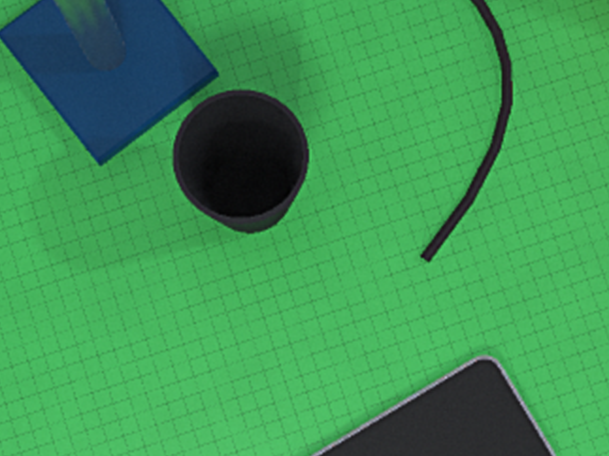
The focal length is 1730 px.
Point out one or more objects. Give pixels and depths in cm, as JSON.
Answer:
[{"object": "cup", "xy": [242, 159], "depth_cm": 97.9}]

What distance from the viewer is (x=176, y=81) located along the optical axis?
0.97 meters

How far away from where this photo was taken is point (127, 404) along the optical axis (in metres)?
0.96

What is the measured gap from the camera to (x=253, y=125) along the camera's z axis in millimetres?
927

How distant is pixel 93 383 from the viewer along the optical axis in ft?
3.17

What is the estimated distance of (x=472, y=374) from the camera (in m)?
0.95

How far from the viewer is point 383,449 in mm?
950

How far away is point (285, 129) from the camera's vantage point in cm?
90.1

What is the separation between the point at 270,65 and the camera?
38.99 inches
